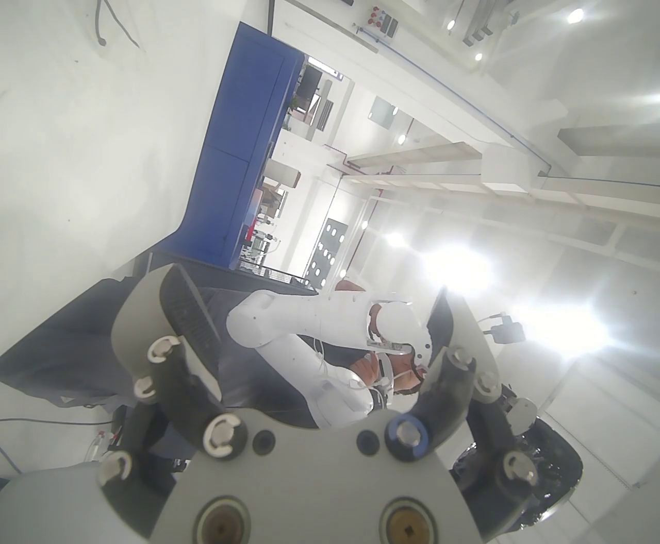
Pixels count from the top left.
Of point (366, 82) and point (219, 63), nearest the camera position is point (219, 63).
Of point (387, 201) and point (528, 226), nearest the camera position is point (528, 226).
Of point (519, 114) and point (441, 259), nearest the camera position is point (519, 114).
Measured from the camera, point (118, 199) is 0.3 metres away.
